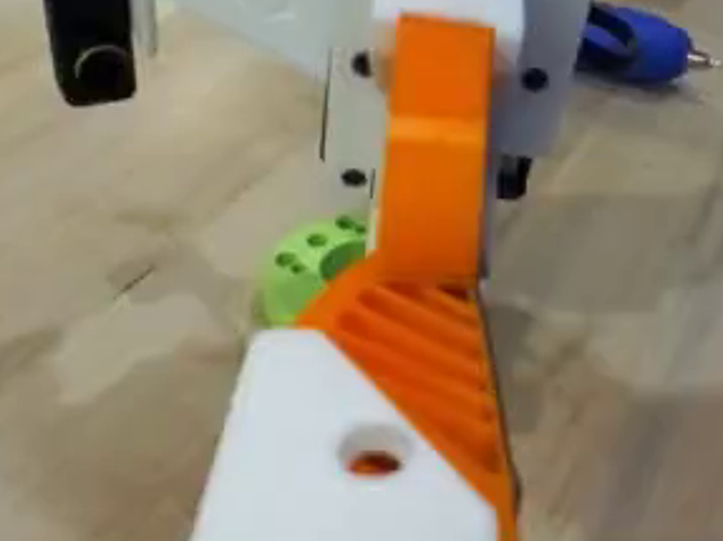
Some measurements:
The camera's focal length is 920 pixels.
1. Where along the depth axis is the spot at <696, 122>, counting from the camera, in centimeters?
About 55.5 centimeters.
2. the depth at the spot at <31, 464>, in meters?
The spot at <31, 464> sits about 0.364 meters away.
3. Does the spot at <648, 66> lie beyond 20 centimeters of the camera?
Yes
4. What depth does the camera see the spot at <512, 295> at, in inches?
It's 16.9 inches away.
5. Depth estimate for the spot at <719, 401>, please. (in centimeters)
Around 37.5 centimeters.
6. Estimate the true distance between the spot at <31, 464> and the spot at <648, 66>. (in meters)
Around 0.420 meters.
